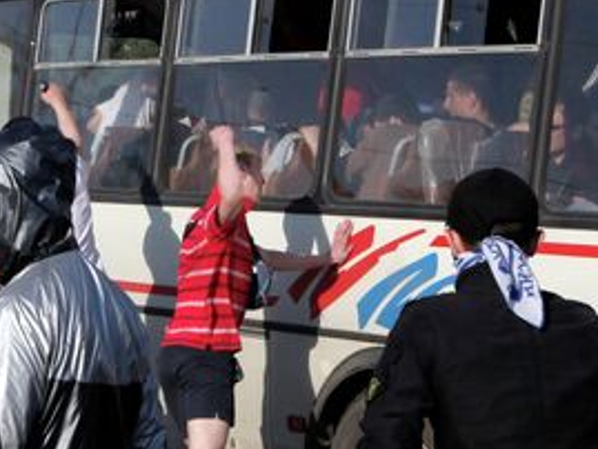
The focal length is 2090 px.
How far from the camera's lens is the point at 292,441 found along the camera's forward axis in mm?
9364

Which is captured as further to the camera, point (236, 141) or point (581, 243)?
point (236, 141)

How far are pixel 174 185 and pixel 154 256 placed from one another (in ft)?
1.20

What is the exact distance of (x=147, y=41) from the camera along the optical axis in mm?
10627

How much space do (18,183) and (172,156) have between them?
626 cm

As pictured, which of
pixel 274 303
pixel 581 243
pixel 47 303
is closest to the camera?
pixel 47 303

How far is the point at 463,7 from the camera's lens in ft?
28.7

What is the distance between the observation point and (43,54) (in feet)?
37.5

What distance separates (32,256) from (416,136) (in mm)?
4969

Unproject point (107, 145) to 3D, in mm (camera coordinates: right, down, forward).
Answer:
(-977, -403, 10786)

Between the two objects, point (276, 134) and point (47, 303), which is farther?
point (276, 134)

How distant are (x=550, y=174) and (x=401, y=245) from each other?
2.73 ft

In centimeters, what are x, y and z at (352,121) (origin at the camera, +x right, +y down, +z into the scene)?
(24, -46, 929)

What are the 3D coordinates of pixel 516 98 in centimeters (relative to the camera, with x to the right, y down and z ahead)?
(88, -51, 846)

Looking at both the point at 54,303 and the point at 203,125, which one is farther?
the point at 203,125

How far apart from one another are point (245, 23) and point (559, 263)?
254cm

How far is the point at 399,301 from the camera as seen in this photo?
8.70 m

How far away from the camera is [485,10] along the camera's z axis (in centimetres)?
868

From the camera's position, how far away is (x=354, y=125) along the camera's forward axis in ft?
30.4

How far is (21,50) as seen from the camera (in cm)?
1159

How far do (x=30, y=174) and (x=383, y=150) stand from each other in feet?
16.8

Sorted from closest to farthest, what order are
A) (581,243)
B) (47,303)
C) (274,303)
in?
(47,303), (581,243), (274,303)

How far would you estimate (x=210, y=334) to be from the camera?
333 inches
